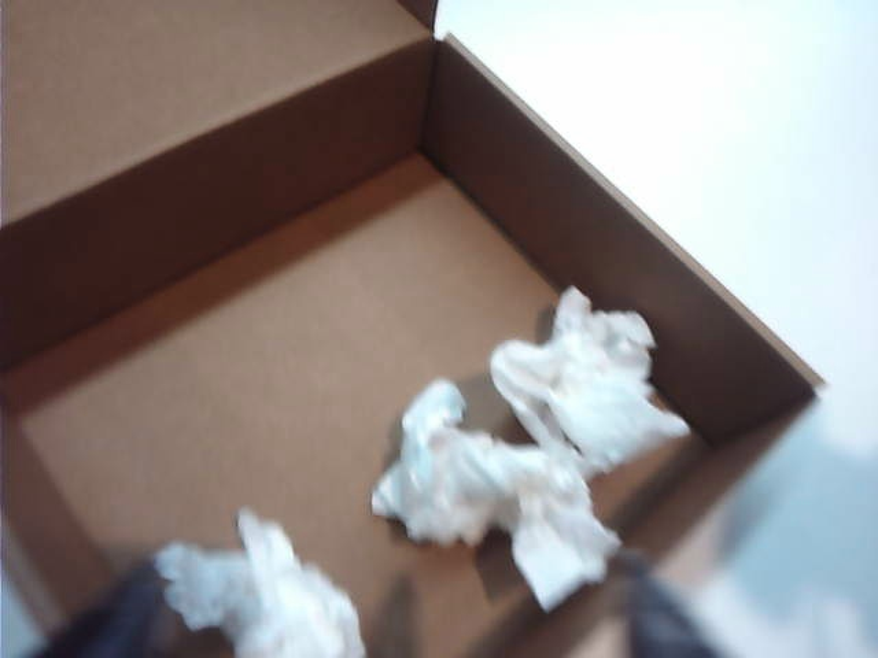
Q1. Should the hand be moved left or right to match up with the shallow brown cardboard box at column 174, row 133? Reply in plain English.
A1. The shallow brown cardboard box at column 174, row 133? left.

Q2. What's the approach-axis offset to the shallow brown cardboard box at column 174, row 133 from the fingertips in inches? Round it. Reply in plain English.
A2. Approx. 5 in.

